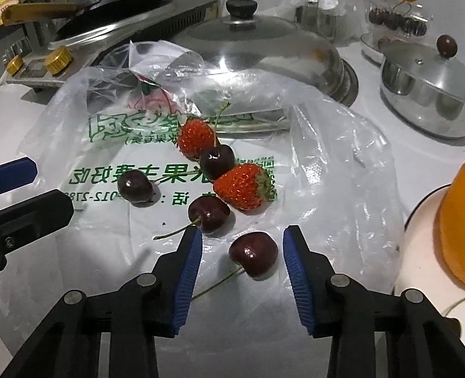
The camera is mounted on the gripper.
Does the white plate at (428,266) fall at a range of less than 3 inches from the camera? no
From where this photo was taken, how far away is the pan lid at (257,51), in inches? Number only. 9.9
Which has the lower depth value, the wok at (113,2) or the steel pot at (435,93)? steel pot
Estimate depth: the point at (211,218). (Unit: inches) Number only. 6.4
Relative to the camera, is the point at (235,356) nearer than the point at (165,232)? yes
